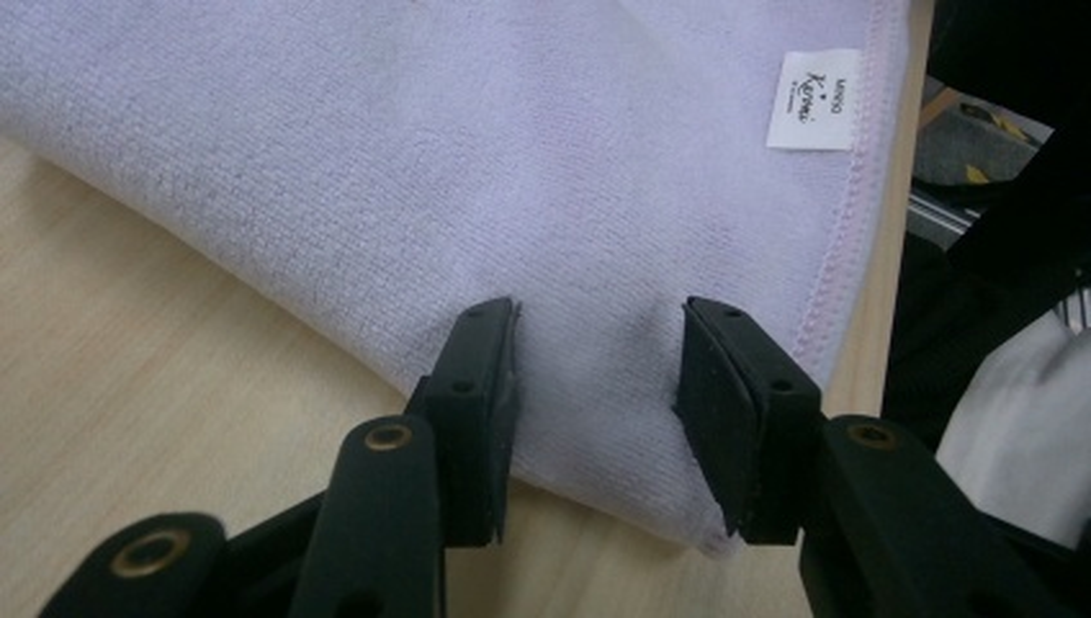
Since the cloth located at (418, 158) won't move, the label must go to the left in the image to meet it.
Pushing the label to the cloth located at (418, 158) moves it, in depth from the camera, closer
